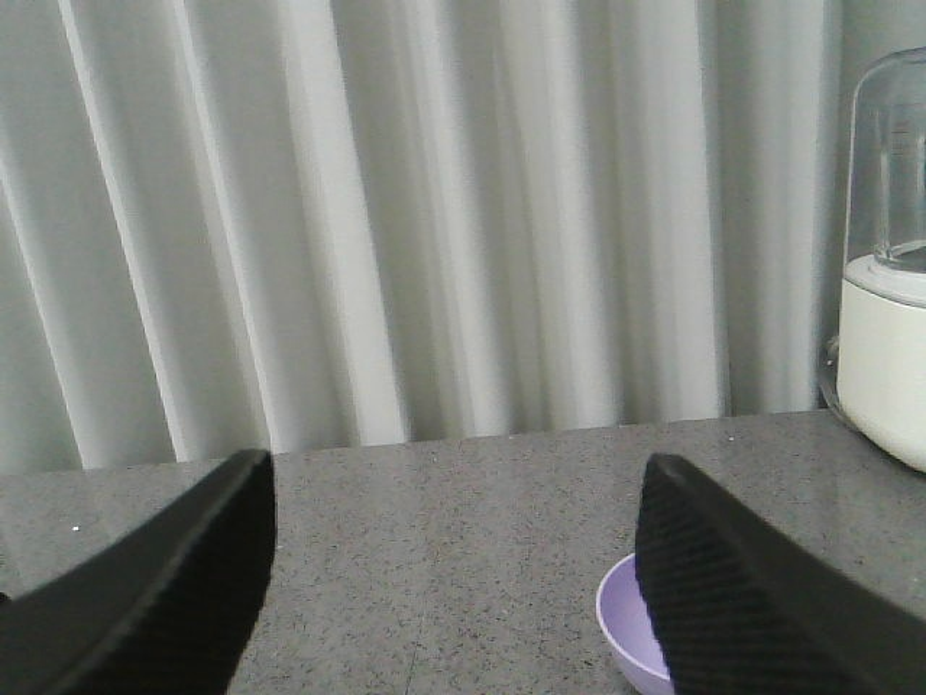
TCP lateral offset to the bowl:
Right 11.1cm.
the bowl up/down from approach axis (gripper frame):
Down 28.7cm.
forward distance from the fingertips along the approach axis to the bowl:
27.6cm.
